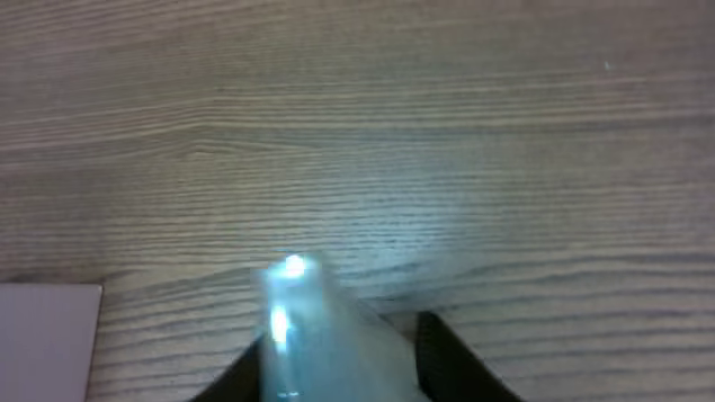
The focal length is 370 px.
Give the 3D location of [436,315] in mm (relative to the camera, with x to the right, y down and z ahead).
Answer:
(46, 67, 214)

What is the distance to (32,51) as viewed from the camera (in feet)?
0.983

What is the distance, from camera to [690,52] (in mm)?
236

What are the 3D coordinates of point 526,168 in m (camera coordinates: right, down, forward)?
(0.106, -0.021, 0.230)

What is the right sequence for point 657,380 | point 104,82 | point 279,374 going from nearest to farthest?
point 279,374, point 657,380, point 104,82

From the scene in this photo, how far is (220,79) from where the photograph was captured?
0.271 meters

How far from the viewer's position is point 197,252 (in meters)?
0.240

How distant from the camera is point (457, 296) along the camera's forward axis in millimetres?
216

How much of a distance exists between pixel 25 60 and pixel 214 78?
0.172m

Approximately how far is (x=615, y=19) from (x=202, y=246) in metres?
0.319

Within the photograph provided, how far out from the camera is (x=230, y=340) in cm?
22.4

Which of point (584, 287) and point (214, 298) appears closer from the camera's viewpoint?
point (584, 287)

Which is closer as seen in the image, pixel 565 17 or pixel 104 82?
pixel 565 17

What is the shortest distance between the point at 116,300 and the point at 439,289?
21.0 centimetres

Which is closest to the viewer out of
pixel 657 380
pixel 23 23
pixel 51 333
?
pixel 657 380

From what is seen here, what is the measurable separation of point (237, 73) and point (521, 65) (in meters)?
0.203

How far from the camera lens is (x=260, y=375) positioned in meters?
0.063

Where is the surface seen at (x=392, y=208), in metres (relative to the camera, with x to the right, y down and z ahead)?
(0.022, 0.005, 0.233)

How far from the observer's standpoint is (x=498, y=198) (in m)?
0.227

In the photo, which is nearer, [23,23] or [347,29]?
[347,29]

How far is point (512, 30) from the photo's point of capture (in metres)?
0.255

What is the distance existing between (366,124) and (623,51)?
0.177m

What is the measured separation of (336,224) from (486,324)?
107 millimetres
